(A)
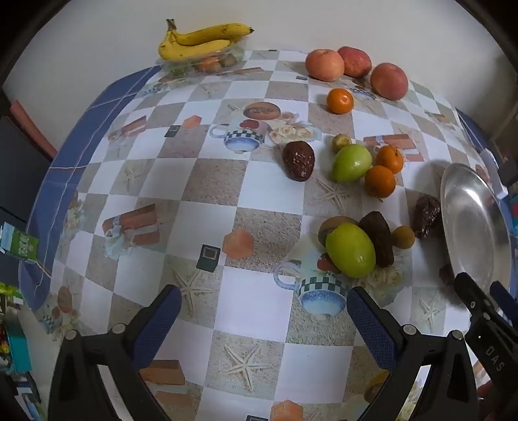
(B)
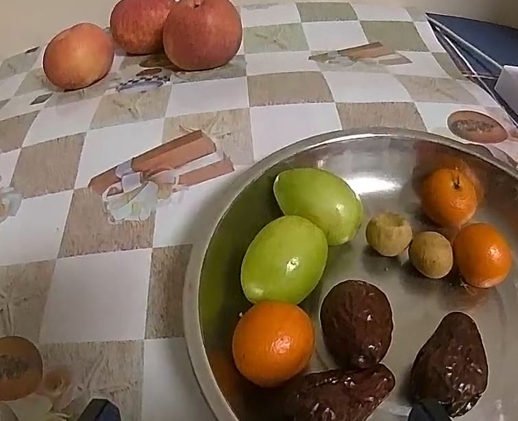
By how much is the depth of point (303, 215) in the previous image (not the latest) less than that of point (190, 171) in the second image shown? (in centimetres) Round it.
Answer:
9
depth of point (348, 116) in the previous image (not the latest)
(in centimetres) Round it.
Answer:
24
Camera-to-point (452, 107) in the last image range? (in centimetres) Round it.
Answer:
32
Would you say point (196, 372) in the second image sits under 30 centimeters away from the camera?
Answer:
yes
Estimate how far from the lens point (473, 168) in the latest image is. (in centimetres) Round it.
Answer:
25
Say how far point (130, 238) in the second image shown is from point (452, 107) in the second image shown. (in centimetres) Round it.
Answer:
27
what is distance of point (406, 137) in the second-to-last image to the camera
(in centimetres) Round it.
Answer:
22
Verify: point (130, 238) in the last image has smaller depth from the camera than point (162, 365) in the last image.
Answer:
no
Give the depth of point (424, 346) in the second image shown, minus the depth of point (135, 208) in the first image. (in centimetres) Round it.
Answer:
-3
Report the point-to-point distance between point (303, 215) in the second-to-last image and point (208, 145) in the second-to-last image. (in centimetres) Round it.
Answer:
15
